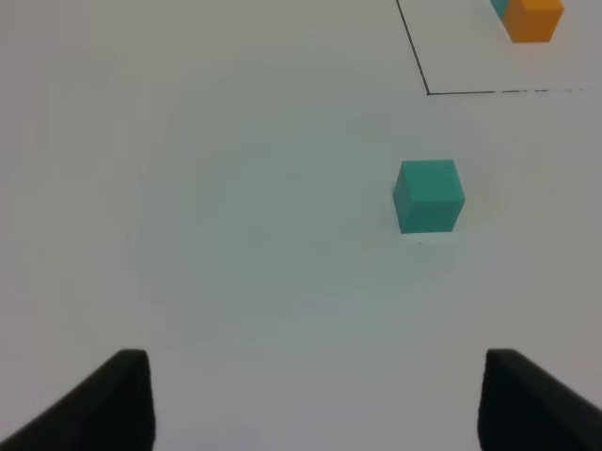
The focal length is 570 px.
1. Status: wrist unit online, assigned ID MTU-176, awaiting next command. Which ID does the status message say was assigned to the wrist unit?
MTU-176
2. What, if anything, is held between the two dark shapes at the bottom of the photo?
Nothing is held between them.
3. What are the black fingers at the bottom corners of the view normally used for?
Gripping and picking up objects
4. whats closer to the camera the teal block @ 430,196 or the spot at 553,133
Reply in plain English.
The teal block @ 430,196 is in front.
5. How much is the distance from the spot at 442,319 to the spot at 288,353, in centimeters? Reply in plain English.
Roughly 10.9 centimetres.
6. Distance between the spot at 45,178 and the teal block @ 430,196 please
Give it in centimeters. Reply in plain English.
My estimate is 29.2 centimetres.
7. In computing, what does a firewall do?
It monitors and filters network traffic to block unwanted connections.
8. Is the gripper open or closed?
The gripper is open, with its fingers spread wide apart.
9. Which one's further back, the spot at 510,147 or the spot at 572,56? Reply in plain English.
The spot at 572,56 sits farther back.
